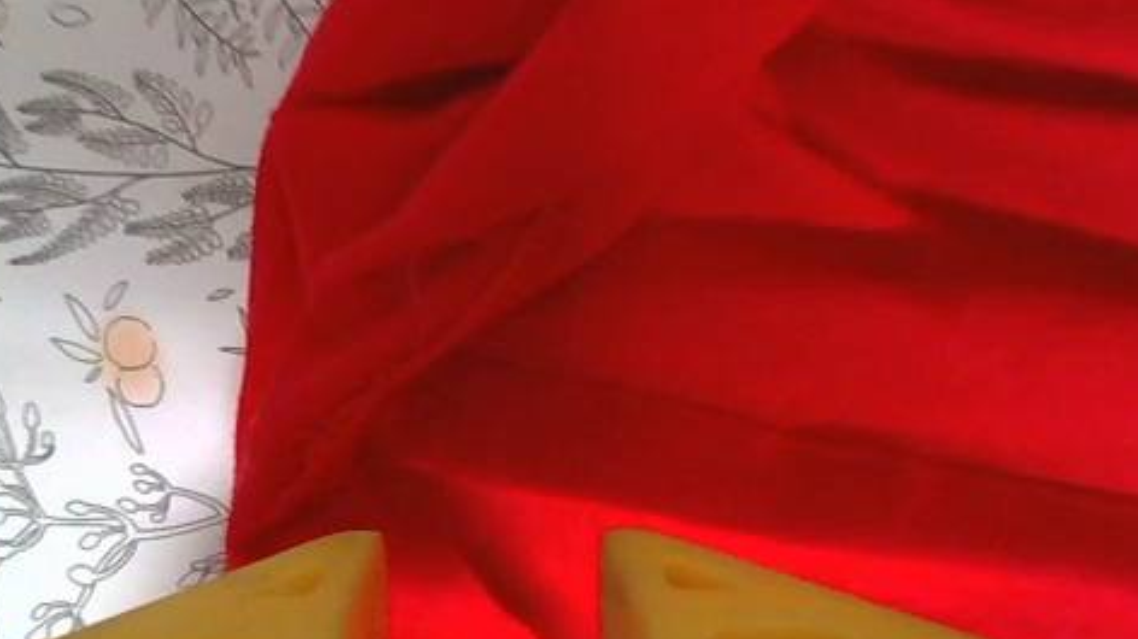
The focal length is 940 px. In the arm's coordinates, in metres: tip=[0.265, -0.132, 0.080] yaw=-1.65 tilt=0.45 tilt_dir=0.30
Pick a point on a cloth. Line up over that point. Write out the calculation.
Cloth: at (787, 227)
Spot straight below the gripper: (551, 434)
Error right in the image ~ 0.036 m
Error up in the image ~ 0.032 m
Image right, in the arm's axes = (cos(yaw), sin(yaw)) = (cos(-1.65), sin(-1.65)) = (-0.079, -0.997)
Image up, in the arm's axes = (-sin(yaw), cos(yaw)) = (0.997, -0.079)
Move = error right * image right + error up * image up = 0.036 * (-0.079, -0.997) + 0.032 * (0.997, -0.079) = (0.029, -0.038) m
New position = tip + move = (0.265, -0.132) + (0.029, -0.038) = (0.294, -0.170) m
Length of the move = sqrt(0.029**2 + (-0.038)**2) = 0.048 m
Already lined up (within 0.02 m)? 0.048 >= 0.02, so no
